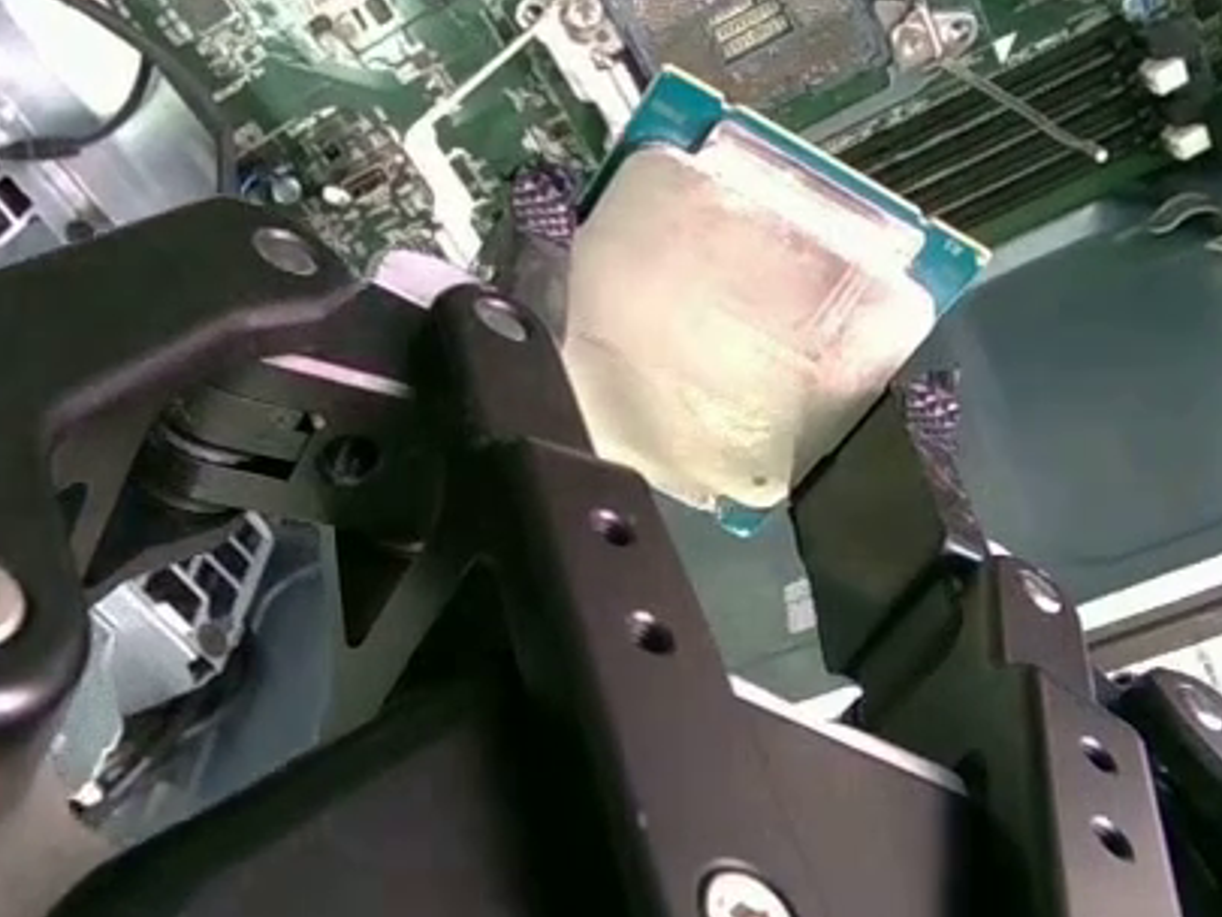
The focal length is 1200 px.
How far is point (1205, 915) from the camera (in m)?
0.10
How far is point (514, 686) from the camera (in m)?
0.08
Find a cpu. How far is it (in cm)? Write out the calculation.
Location: (746, 315)
Edge pixels: (581, 224), (871, 398)
Apparent size = √((871 - 581)² + (398 - 224)²) = 338 px
True size ≈ 4.1 cm
Distance from the camera = focal length · true size / apparent size = 1200 · 4.1 / 338 = 14.6 cm
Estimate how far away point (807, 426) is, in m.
0.15
